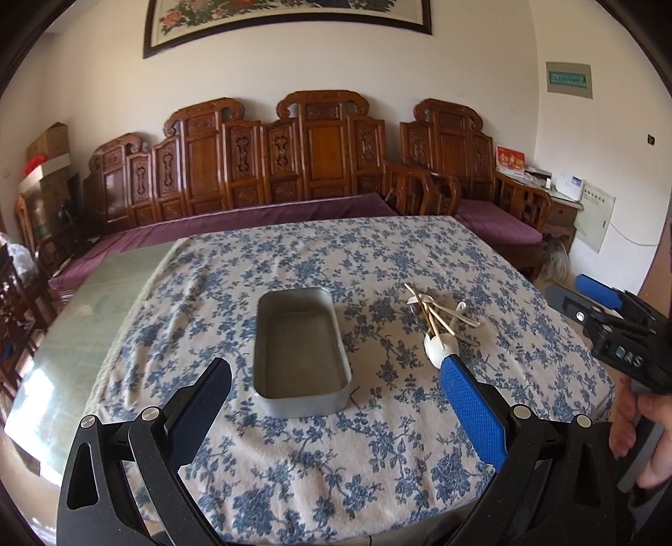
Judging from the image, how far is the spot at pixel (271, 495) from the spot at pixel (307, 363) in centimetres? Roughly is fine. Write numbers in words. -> twenty-one centimetres
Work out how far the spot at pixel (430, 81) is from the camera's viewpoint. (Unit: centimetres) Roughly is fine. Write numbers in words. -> one hundred seventeen centimetres
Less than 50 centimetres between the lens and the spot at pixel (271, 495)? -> yes
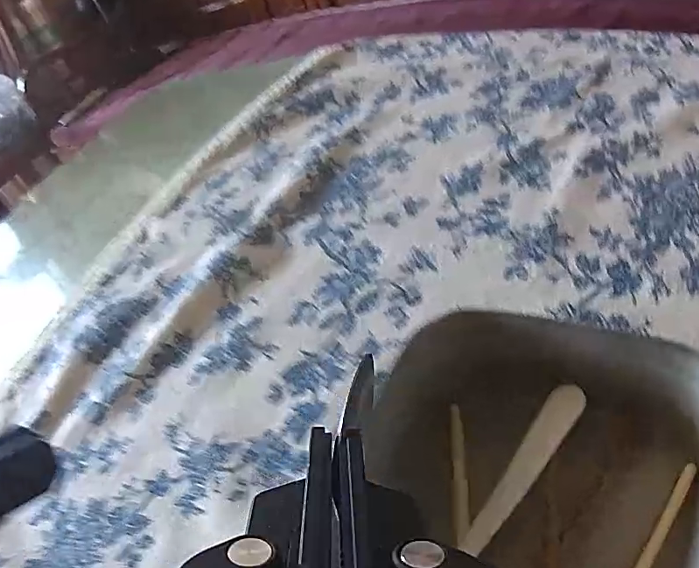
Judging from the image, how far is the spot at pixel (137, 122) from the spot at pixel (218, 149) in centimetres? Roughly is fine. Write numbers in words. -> twenty-nine centimetres
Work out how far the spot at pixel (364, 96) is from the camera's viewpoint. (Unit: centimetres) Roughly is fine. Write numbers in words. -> fifty centimetres
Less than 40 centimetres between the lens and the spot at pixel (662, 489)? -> yes
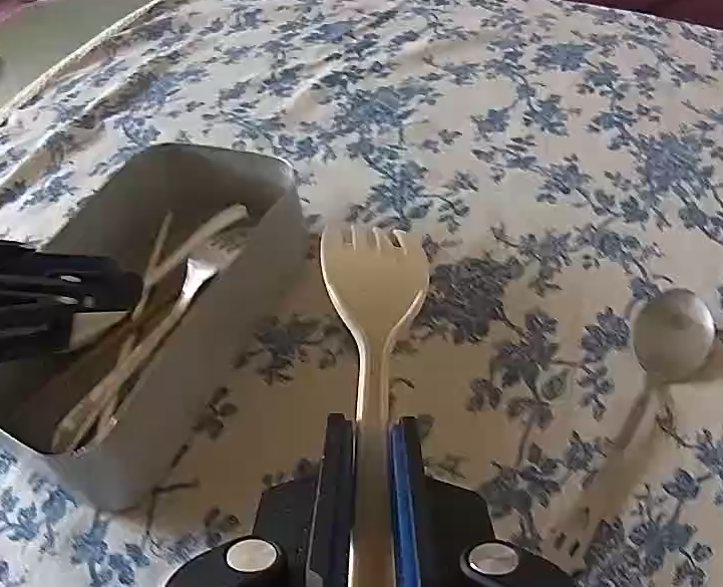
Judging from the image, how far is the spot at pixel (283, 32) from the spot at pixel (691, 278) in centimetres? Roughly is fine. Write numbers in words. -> forty-eight centimetres
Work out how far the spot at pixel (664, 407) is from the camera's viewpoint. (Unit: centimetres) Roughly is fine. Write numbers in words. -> twenty-seven centimetres
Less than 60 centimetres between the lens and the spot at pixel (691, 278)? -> yes
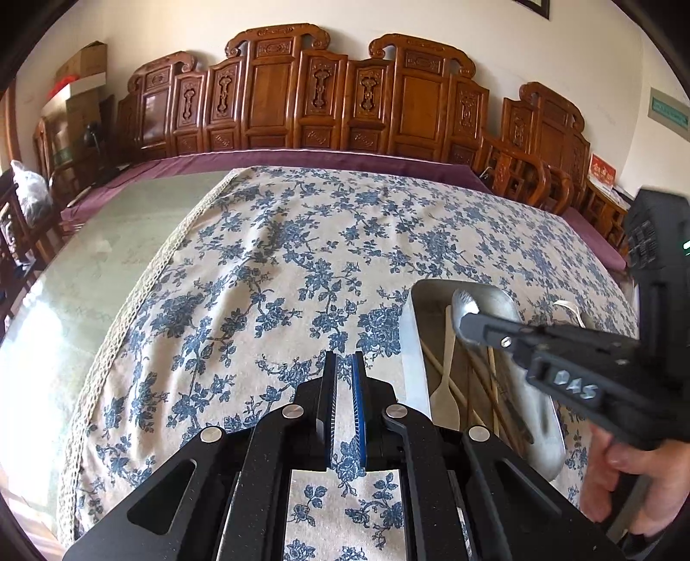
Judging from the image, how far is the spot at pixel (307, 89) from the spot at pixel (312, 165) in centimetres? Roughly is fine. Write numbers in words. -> forty-seven centimetres
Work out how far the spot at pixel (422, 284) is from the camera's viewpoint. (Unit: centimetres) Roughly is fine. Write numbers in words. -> twenty-six centimetres
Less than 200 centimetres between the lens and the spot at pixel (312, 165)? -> yes
